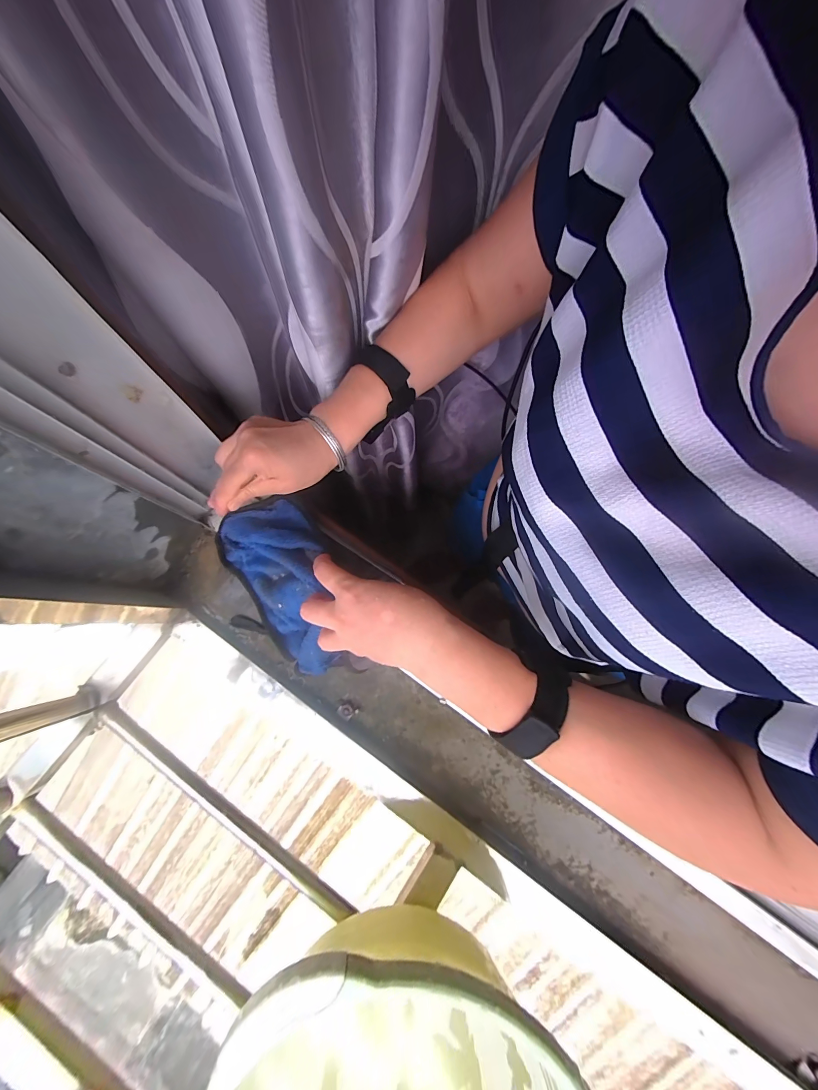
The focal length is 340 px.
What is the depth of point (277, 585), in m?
0.318
